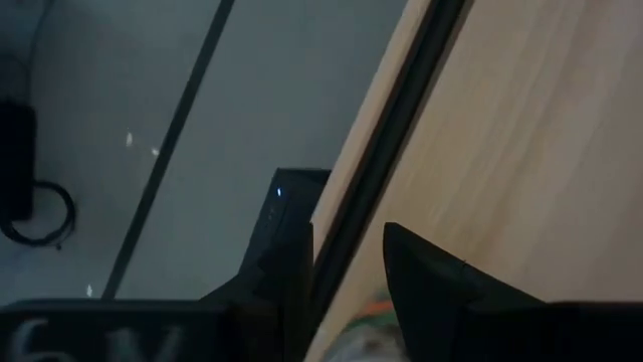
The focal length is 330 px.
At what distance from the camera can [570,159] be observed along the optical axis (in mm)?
166

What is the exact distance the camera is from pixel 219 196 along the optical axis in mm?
1229

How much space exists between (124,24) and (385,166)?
5.588 ft

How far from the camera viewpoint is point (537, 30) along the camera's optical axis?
6.90 inches

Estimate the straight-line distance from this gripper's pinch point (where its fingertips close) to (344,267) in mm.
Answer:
102

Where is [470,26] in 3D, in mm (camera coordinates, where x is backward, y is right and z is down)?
(-187, 85, -91)

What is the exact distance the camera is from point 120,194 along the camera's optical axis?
139.0 cm

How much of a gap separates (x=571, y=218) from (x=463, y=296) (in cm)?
14.4

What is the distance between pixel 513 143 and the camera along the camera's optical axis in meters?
0.175

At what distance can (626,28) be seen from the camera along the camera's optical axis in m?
0.162

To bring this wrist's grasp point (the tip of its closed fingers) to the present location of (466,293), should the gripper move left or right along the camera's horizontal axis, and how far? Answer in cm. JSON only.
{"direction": "right", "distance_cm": 1.7}

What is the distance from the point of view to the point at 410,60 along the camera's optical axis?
0.215 metres

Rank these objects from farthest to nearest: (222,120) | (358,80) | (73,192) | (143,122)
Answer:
(73,192) → (143,122) → (222,120) → (358,80)

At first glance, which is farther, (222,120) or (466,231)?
(222,120)

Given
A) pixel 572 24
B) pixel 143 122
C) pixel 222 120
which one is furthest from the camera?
pixel 143 122

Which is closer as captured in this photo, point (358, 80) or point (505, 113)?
point (505, 113)

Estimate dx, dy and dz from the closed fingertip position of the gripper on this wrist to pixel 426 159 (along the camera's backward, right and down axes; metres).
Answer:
(-0.080, 0.050, -0.034)

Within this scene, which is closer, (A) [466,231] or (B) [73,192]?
(A) [466,231]

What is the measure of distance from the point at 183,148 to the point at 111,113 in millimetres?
446

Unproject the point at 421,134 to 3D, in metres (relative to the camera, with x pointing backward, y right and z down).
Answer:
(-0.191, 0.058, -0.029)

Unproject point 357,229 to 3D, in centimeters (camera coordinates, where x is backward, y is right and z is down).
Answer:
(-20.5, 2.1, 2.9)

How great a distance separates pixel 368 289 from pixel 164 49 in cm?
149.4

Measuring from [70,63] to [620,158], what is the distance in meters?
2.017

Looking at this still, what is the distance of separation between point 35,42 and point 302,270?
224.5cm

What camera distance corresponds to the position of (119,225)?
1.382 m

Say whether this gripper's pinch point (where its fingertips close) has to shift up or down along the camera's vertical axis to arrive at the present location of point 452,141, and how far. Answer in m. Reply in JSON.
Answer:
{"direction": "up", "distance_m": 0.044}

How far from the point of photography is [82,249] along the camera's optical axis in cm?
144.7
